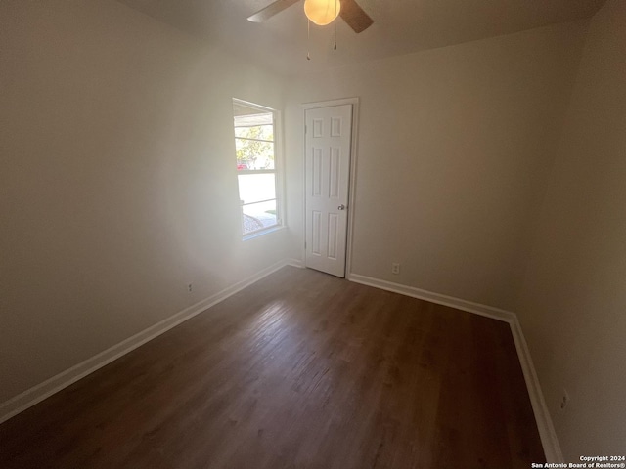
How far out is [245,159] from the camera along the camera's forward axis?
3.04m

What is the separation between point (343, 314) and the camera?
8.60 ft

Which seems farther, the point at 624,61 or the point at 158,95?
the point at 158,95

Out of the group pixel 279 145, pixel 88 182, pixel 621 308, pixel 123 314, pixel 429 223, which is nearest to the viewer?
pixel 621 308

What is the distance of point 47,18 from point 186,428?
2.46m

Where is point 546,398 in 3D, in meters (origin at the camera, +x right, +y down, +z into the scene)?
(1.41, 0.99, 1.55)

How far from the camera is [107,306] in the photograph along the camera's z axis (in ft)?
6.30

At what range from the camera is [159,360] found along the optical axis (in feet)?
6.52

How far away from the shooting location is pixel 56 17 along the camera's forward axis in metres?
1.48

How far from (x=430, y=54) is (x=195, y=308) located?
3.34 metres

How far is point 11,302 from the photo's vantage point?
4.89 ft

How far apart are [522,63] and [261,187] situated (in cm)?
281

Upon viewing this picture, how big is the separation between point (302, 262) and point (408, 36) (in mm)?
2786

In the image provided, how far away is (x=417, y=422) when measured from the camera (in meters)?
1.53

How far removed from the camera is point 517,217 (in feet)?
7.60

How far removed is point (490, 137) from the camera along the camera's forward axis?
2299 millimetres

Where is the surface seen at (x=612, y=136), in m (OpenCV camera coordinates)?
(1.57, -0.51, 1.35)

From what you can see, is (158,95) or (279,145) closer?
(158,95)

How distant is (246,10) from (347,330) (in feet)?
8.63

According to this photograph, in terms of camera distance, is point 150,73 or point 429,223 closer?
point 150,73

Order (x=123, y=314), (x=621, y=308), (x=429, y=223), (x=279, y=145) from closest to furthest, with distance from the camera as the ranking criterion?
(x=621, y=308), (x=123, y=314), (x=429, y=223), (x=279, y=145)

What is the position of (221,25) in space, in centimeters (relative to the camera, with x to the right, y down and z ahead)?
(-72, -164, 202)

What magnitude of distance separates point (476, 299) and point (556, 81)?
1972mm
